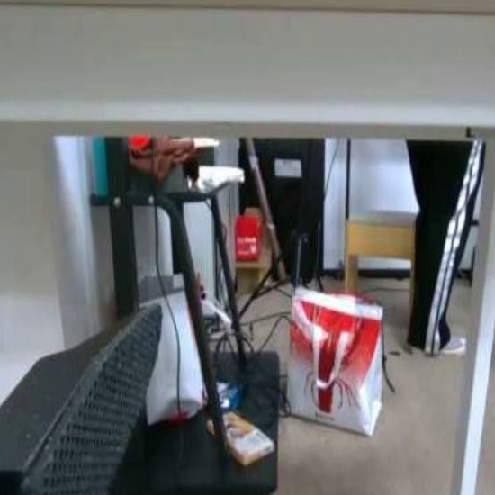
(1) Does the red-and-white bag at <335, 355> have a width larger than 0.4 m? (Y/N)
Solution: N
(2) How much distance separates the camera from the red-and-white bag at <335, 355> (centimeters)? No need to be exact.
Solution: about 132 cm
